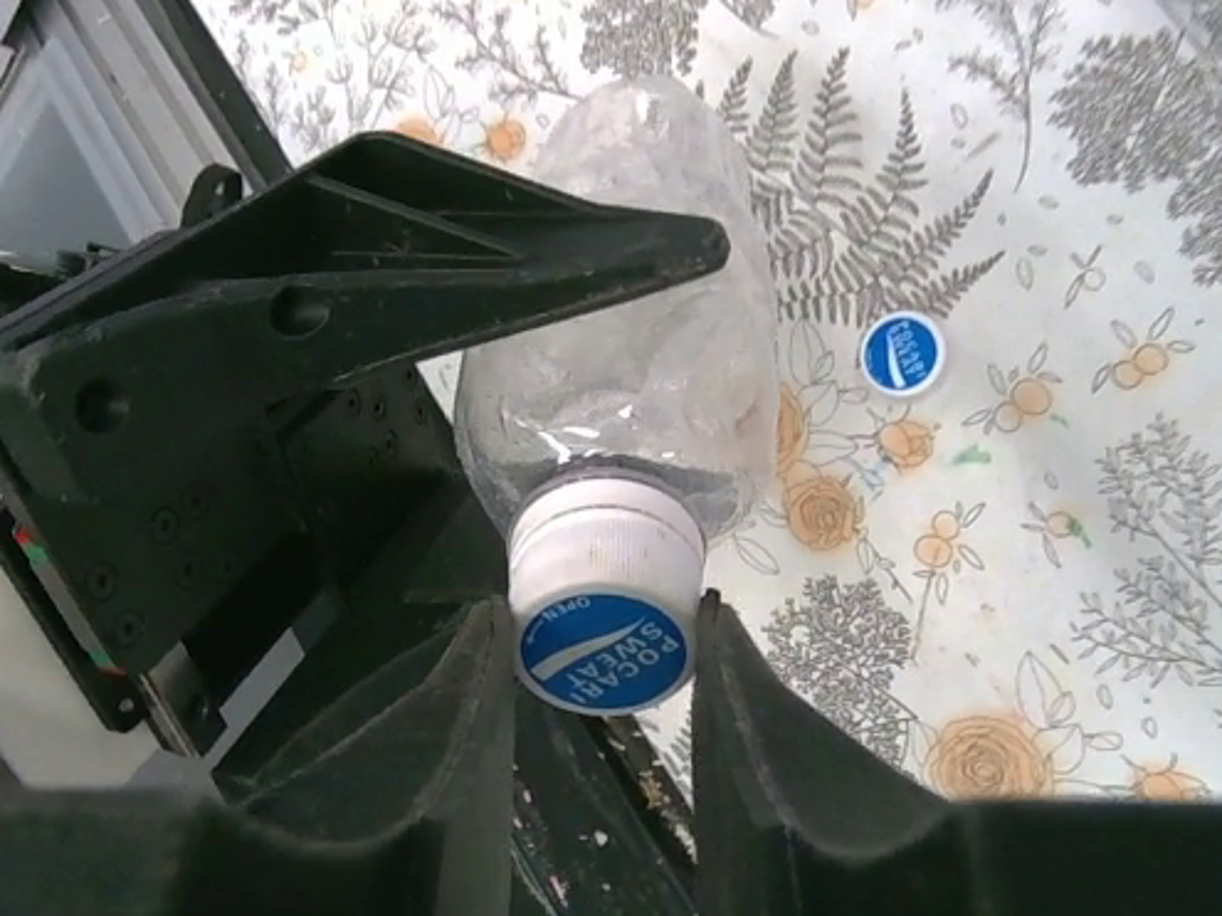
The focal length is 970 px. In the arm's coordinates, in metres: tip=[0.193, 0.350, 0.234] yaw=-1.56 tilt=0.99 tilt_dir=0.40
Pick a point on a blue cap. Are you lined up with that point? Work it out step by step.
Blue cap: at (603, 650)
Going straight down, the gripper lands at: (613, 624)
Offset right in the image ≈ 0.003 m
Offset up in the image ≈ -0.003 m
Image right, in the arm's axes = (cos(yaw), sin(yaw)) = (cos(-1.56), sin(-1.56)) = (0.011, -1.000)
Image up, in the arm's axes = (-sin(yaw), cos(yaw)) = (1.000, 0.011)
Move = offset right * image right + offset up * image up = 0.003 * (0.011, -1.000) + (-0.003) * (1.000, 0.011) = (-0.003, -0.003) m
New position = tip + move = (0.193, 0.350) + (-0.003, -0.003) = (0.190, 0.347) m
Length of the move = sqrt((-0.003)^2 + (-0.003)^2) = 0.004 m
Lined up (within 0.02 m)? 0.004 < 0.02, so yes
